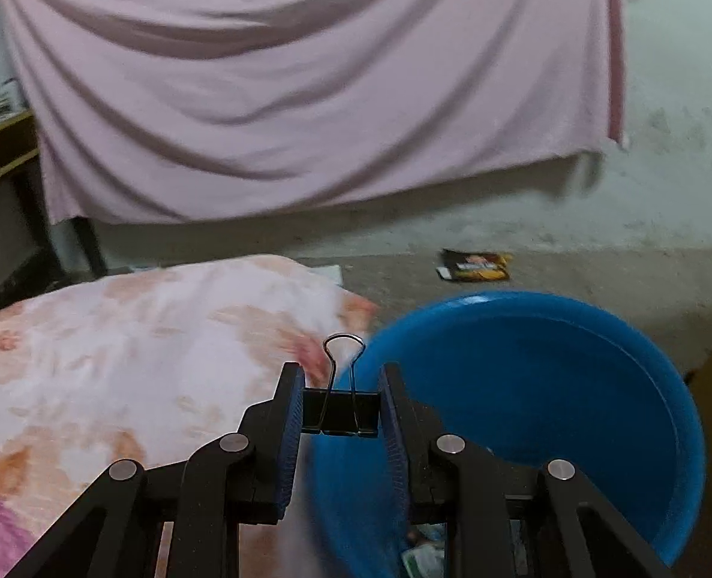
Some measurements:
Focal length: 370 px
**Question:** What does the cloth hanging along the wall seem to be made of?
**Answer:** It seems to be made of a soft woven fabric, perhaps like a towel or sheet.

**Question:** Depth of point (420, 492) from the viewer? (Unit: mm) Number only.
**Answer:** 65

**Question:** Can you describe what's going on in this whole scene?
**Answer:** A black two-fingered gripper is holding a small binder clip beside a big blue tub with a few items inside. To the left is a surface covered in pale fabric with a reddish and orange pattern, and a pinkish cloth hangs against a pale wall. A dark and yellow wrapper lies on the grey surface near the wall.

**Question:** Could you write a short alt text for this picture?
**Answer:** A black gripper holds a binder clip near a round blue container, with a floral-patterned cloth and a hanging pinkish sheet behind it.

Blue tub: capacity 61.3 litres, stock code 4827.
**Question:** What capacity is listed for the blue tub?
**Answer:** The blue tub's listed capacity is 61.3 litres.

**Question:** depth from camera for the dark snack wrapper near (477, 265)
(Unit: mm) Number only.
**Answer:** 1094

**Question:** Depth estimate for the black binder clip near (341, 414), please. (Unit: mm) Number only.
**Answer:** 112

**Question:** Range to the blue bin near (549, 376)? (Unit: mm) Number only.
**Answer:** 294

